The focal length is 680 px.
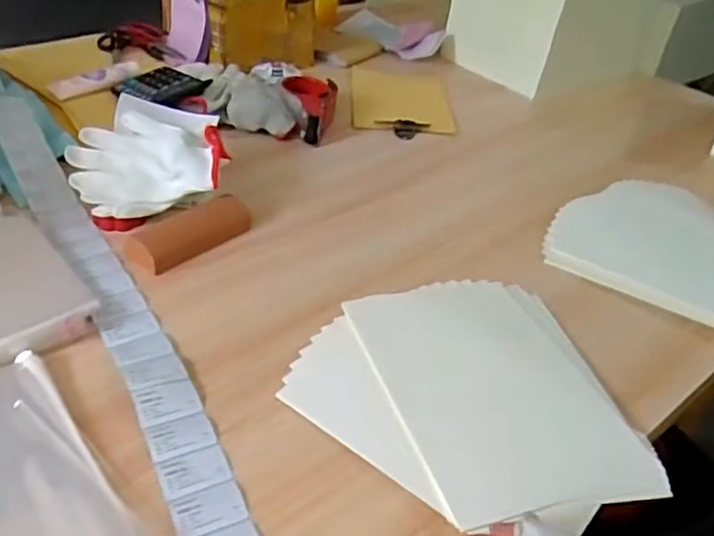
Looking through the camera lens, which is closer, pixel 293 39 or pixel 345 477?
pixel 345 477

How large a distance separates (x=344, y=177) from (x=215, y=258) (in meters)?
0.269

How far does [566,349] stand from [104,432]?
0.458m

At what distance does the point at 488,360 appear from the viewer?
2.380ft

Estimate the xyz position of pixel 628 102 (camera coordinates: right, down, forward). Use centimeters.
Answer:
(54.2, -33.1, 136.8)

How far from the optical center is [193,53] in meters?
1.208

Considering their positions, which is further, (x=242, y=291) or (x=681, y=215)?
(x=681, y=215)

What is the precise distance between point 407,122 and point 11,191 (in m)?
0.613

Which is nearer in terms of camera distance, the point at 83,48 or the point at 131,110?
the point at 131,110

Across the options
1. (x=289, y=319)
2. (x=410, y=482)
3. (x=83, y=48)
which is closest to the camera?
(x=410, y=482)

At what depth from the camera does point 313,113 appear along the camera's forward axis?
3.457 feet

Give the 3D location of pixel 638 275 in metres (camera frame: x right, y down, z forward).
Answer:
(0.361, 0.009, 0.878)

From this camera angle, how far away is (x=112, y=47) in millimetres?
1222

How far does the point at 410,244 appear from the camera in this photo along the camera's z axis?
903 millimetres

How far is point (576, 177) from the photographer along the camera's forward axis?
3.476ft

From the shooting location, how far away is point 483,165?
104.3 centimetres

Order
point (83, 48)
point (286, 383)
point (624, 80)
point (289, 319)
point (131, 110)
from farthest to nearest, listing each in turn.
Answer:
point (624, 80) > point (83, 48) > point (131, 110) > point (289, 319) > point (286, 383)

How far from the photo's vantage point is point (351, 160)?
1043 mm

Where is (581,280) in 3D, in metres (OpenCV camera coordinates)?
(0.287, 0.016, 0.872)

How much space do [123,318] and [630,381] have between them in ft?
1.812

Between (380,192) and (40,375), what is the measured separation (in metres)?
0.522

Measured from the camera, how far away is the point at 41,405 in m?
0.604

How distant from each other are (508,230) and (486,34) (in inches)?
21.88
